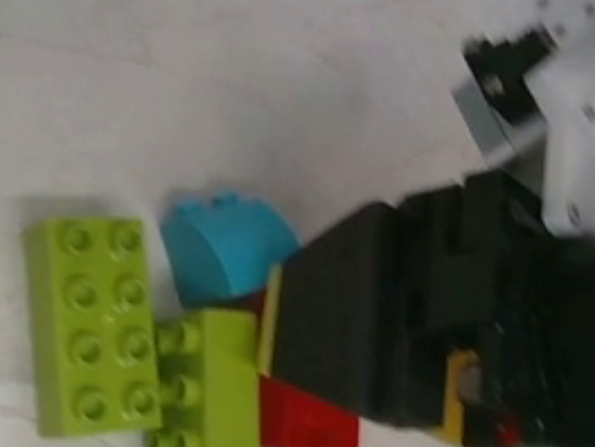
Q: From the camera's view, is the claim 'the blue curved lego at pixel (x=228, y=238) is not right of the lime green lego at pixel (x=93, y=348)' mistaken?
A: Yes
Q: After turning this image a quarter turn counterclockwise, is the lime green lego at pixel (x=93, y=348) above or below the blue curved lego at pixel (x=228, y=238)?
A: Below
